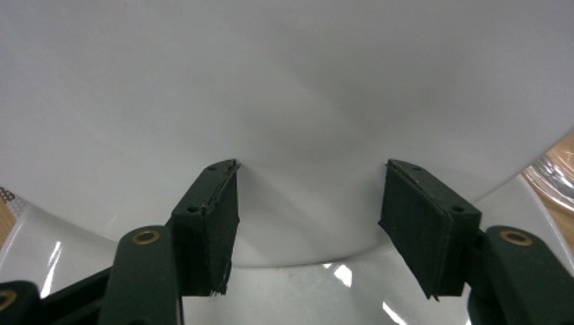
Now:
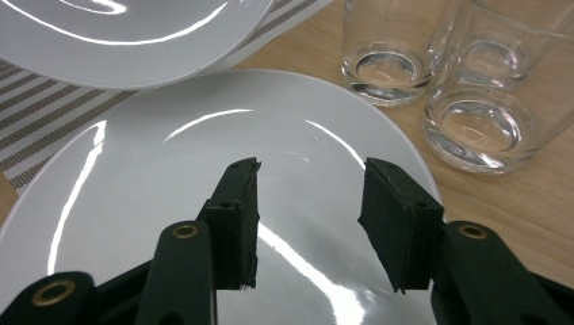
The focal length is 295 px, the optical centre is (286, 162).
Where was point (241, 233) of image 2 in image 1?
on the gripper
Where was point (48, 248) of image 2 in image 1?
hidden
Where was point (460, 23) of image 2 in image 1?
out of view
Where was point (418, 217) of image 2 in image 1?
on the gripper
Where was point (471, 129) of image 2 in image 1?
out of view
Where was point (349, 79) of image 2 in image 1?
hidden
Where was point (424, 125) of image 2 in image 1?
hidden
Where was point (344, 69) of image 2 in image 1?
hidden
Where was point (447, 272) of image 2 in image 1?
on the gripper
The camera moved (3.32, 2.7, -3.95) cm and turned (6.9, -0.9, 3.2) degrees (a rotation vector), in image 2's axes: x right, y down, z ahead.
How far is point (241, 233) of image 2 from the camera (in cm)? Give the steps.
Match in image 1: it moves with the camera, so can't triangulate
Depth by eye ≈ 7.2 cm
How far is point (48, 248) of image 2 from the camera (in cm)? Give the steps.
Match in image 1: hidden, so can't triangulate
Depth by eye ≈ 13.9 cm
